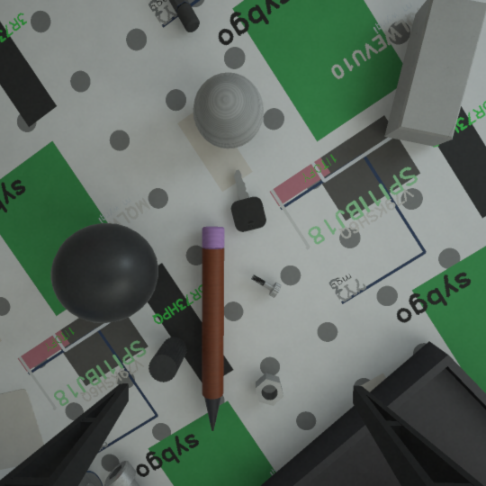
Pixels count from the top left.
the marker at pixel (212, 319) horizontal side vs hand: left
distance from camera to the block at pixel (436, 70) (millimeters): 174
tool-frame move to the bolt at pixel (268, 285) (millimeters; use signs: + is right and up and forward): [18, 18, 94]
L/R of the cap at pixel (167, 359) w.r.t. gripper: left
distance, fingertips to the key at pixel (247, 208) (millimeters): 118
the point at (306, 262) from fingertips, gripper axes (millimeters; positive means right and up and forward): [42, 33, 100]
gripper tip distance to the ball at pixel (104, 273) (millimeters): 90
pre-approach fingertip alignment for the nut at pixel (271, 396) (millimeters; use signs: + is right and up): [20, -56]
